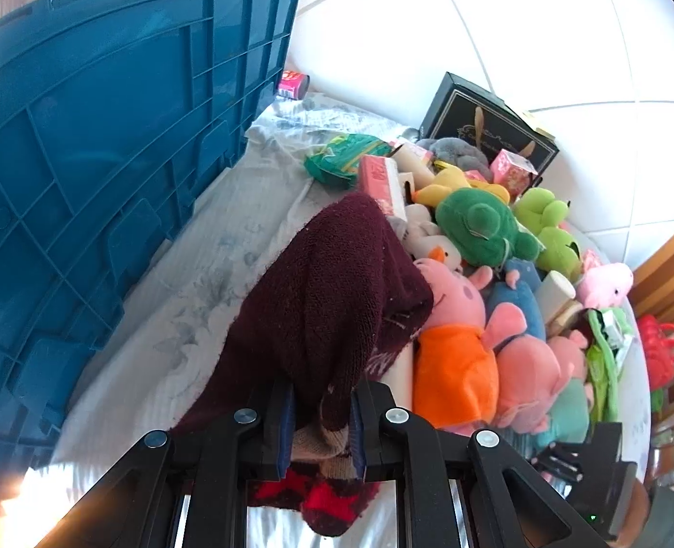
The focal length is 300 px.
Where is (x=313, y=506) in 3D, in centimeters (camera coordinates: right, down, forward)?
(-0.8, 8.9, 8.8)

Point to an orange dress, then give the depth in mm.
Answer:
(453, 352), 258 mm

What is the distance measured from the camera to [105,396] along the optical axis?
0.212 metres

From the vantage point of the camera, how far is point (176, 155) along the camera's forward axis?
195 mm

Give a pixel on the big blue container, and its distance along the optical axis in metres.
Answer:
(86, 183), 0.116 metres

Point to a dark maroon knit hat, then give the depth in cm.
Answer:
(328, 299), 9.5 cm

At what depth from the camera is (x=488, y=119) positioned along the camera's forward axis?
0.484 m

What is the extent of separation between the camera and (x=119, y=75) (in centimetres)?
10.2

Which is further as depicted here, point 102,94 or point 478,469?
point 102,94

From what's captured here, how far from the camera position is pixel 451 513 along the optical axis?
0.139 ft

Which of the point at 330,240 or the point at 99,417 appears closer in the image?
the point at 330,240

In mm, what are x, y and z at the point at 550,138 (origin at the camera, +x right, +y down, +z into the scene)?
(471, -298, 478)

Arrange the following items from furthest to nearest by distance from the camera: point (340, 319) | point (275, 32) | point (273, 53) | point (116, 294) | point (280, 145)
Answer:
point (280, 145), point (273, 53), point (275, 32), point (116, 294), point (340, 319)

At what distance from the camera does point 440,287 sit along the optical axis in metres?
0.290

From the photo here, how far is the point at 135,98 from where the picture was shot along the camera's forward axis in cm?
12.4

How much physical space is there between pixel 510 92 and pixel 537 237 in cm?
37.5

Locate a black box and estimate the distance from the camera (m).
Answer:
(482, 120), 0.484 m

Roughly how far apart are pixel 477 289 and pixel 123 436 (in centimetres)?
41.2

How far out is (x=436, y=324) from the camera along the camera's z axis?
0.283 metres

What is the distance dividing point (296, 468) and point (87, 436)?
0.259 metres

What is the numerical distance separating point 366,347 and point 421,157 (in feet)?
1.602
